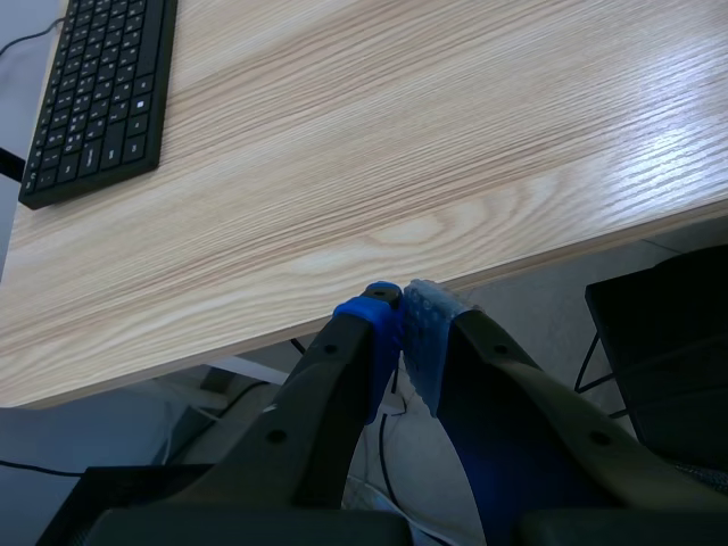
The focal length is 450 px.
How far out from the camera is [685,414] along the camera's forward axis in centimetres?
32.6

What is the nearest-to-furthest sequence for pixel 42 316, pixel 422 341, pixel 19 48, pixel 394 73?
pixel 422 341, pixel 394 73, pixel 42 316, pixel 19 48

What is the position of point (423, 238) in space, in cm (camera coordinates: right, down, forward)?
(2.6, -2.0, 20.7)

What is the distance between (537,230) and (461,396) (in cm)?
11.4

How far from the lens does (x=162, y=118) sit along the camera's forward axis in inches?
12.37

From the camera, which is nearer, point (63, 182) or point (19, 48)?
point (63, 182)

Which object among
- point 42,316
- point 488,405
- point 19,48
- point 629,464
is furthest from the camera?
point 19,48

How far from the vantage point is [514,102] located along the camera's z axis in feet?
0.70

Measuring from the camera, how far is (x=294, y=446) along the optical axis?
64 millimetres

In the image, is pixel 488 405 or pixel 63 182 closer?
pixel 488 405

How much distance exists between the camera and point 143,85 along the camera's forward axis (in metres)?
0.32

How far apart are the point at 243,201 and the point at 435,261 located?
0.12m

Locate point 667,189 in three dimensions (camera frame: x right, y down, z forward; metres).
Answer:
(0.117, -0.037, 0.174)

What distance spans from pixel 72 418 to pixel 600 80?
2.786ft

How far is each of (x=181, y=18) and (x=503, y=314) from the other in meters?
0.73

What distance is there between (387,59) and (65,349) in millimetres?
263

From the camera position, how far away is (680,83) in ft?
0.61

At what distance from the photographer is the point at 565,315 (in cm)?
84.0

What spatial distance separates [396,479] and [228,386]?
0.42 m

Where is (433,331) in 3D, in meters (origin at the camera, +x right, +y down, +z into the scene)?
(0.016, 0.012, 0.106)

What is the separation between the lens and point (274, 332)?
0.22 metres

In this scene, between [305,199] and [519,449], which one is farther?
[305,199]

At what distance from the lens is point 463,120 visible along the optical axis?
22.1cm
